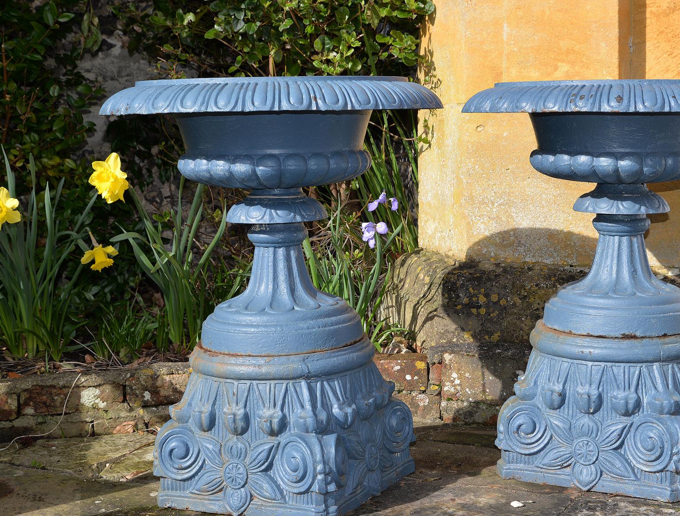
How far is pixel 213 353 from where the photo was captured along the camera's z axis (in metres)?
2.92

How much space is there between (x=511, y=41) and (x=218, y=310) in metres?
1.66

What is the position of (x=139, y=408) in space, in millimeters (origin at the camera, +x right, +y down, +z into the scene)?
(-793, 594, 3779)

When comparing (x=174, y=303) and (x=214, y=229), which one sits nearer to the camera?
(x=174, y=303)

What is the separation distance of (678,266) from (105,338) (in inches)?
93.5

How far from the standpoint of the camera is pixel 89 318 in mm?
4413

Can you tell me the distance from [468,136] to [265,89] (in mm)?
1477

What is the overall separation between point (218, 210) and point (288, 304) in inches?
64.9

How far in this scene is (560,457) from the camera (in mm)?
3018

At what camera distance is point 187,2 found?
14.8 feet

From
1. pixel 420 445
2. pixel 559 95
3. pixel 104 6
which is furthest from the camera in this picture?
pixel 104 6

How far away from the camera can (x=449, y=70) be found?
13.2ft

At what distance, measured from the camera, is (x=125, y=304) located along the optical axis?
447cm

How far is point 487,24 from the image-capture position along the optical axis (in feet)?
12.4

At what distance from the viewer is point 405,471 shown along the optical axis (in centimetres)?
315

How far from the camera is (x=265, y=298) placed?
2933 mm

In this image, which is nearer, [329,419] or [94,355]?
[329,419]

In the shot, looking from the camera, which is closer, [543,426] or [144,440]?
[543,426]

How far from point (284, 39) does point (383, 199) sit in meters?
0.87

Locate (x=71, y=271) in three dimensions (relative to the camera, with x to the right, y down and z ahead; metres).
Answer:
(-1.25, 0.06, 4.47)

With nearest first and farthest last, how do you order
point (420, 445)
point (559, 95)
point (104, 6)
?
point (559, 95) → point (420, 445) → point (104, 6)

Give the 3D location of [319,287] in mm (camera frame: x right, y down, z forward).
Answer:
(-90, 129, 4104)

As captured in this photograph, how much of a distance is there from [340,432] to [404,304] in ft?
4.47
